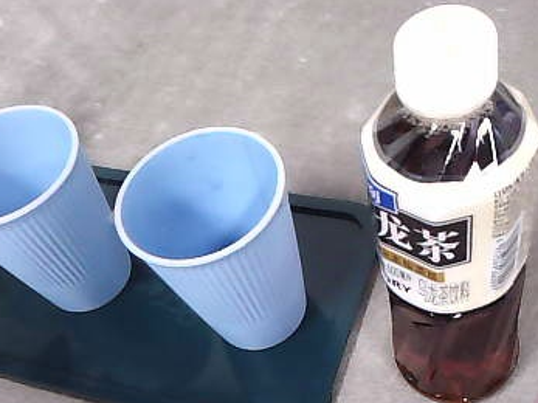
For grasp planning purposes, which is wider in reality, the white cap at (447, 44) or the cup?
The cup.
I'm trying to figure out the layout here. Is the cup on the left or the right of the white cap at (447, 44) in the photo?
Left.
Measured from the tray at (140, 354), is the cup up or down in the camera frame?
Up.
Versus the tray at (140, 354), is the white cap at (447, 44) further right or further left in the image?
Right.
